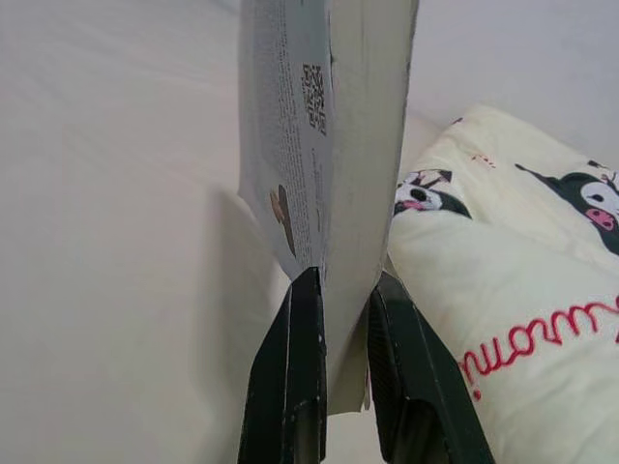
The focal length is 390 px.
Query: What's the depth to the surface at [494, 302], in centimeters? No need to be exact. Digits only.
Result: 31
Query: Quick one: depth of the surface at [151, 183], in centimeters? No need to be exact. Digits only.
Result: 38
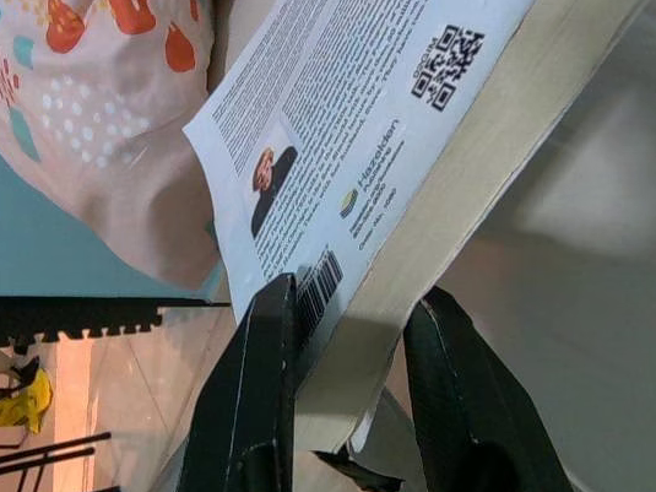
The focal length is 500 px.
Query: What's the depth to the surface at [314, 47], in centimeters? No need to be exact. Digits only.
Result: 16
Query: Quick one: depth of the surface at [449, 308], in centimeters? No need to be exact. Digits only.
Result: 9
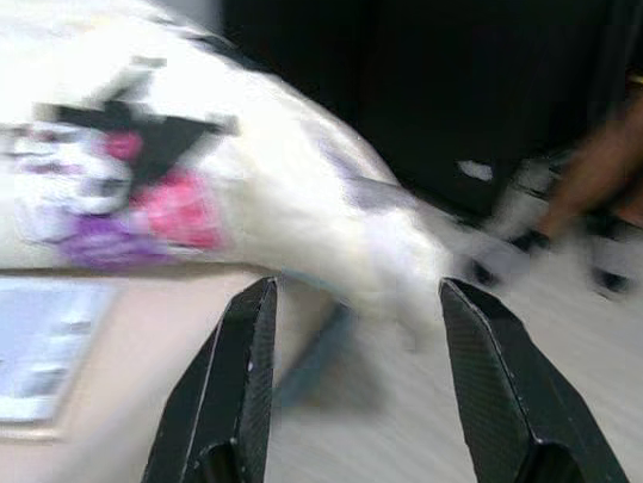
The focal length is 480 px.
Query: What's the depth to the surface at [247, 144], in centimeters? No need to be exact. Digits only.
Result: 48
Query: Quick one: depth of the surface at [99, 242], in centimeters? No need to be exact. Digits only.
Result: 49
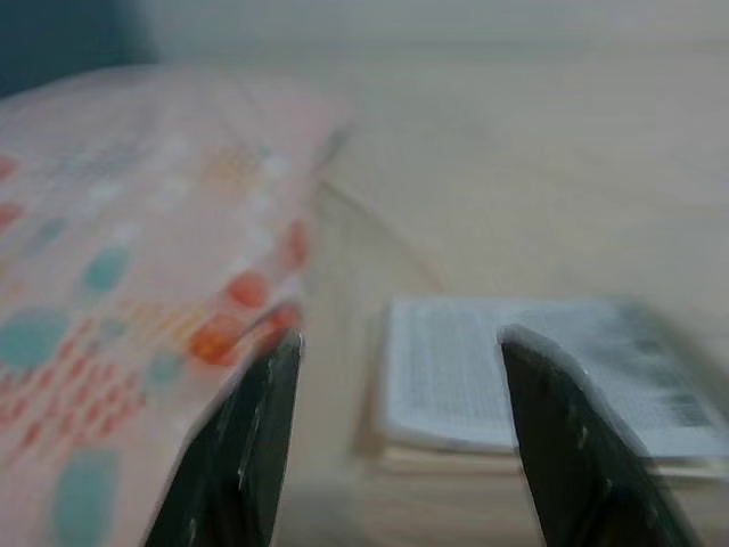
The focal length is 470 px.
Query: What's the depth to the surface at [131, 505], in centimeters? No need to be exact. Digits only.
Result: 20
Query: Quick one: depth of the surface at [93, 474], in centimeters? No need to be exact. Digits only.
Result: 20
